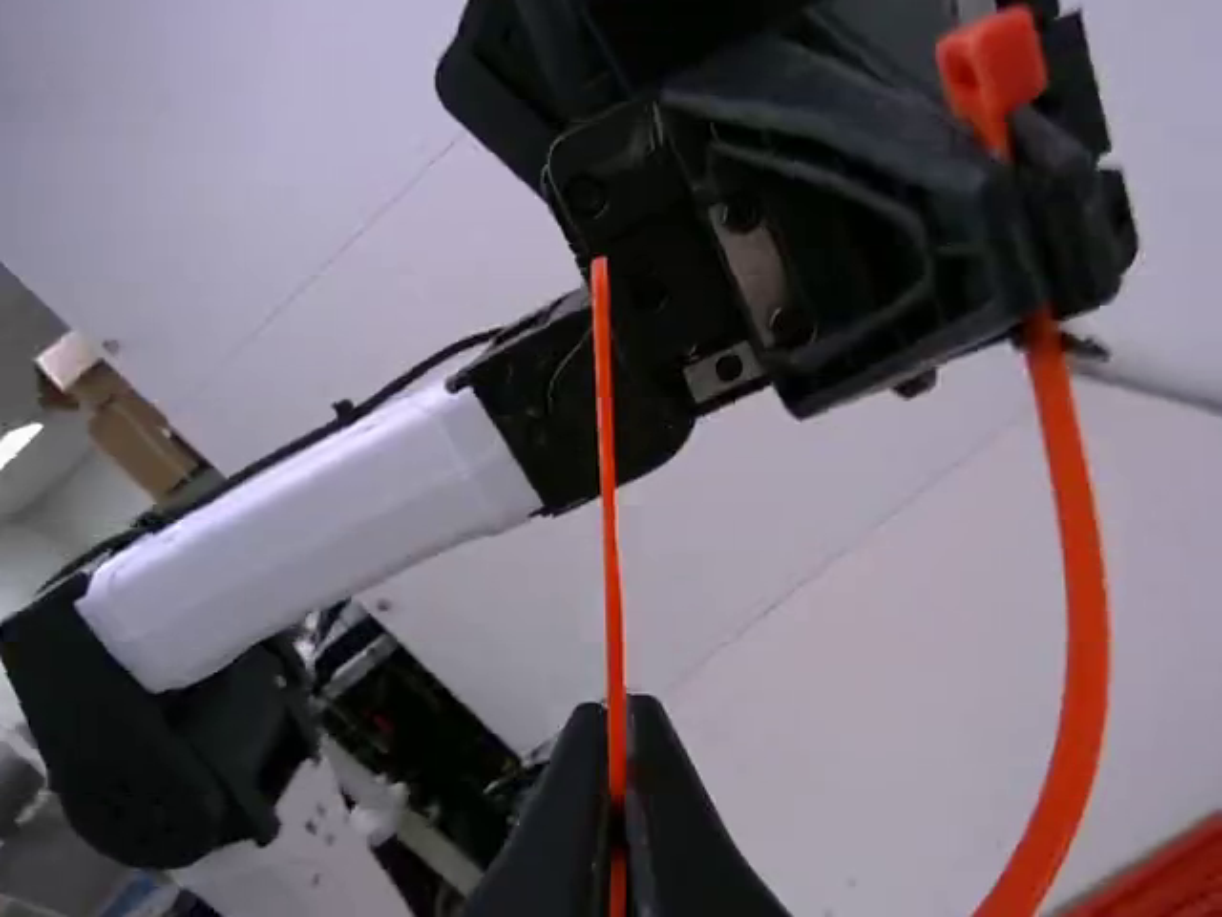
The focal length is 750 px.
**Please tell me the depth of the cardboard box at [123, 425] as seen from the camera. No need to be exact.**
103 inches

